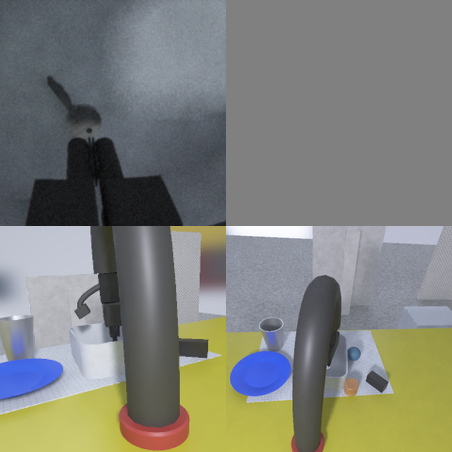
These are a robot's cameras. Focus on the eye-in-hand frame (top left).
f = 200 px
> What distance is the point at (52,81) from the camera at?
0.106 m
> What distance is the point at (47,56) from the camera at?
0.102 m
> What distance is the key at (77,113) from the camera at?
0.117 m
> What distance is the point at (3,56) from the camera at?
0.096 m
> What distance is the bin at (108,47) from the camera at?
0.107 m
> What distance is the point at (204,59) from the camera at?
0.122 m
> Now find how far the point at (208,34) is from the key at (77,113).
0.100 m
